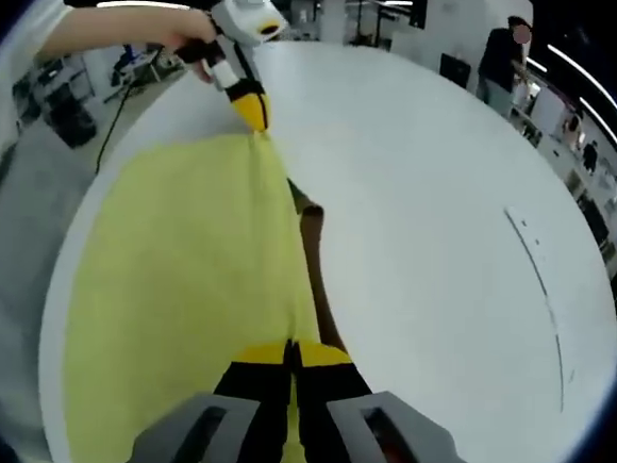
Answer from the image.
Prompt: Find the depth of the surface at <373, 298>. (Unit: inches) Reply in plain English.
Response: The camera is separated from the surface at <373, 298> by 5.7 inches.

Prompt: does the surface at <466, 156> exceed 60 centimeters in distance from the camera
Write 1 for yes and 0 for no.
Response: 0

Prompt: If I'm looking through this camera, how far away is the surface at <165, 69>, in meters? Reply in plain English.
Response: The z-distance from the camera to the surface at <165, 69> is 3.294 meters.

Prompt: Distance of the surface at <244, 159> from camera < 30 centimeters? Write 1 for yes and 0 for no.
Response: 1

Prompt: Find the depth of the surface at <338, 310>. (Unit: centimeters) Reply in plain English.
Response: The z-distance from the camera to the surface at <338, 310> is 14.0 centimeters.

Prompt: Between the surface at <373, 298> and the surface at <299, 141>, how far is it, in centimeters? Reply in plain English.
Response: The straight-line distance between the surface at <299, 141> and the surface at <373, 298> is 20.1 centimeters.

